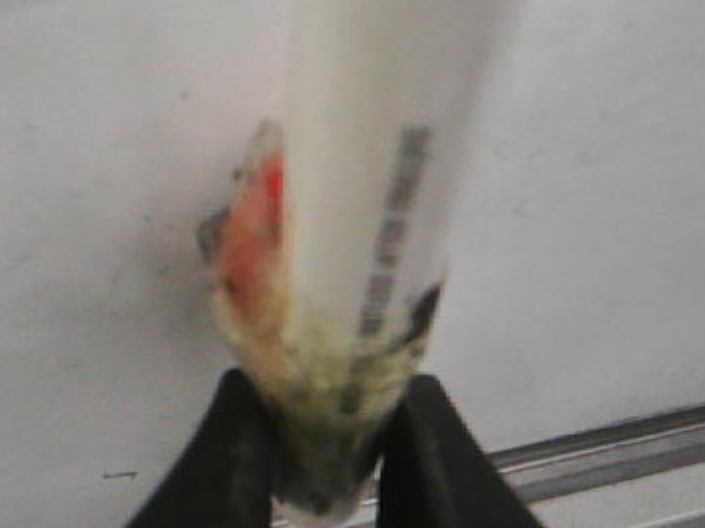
The camera sees the surface at [228, 262] at a depth of 11.0 centimeters.
The segment joining the surface at [612, 8] and the surface at [598, 435] has a length of 12.0 centimeters.
Of the surface at [698, 218] and the surface at [612, 8], the camera is closer to the surface at [612, 8].
The distance between the lens and the surface at [566, 144] is 12.7 centimeters.
The surface at [598, 435] sits 20.9 centimeters from the camera.
The distance of the surface at [580, 309] from the surface at [698, 218] is about 2.5 centimeters.
The distance from the surface at [566, 144] to the surface at [228, 262] is 4.8 centimeters.
The surface at [580, 309] sits deeper in the scene than the surface at [299, 367], by 6.1 centimeters.
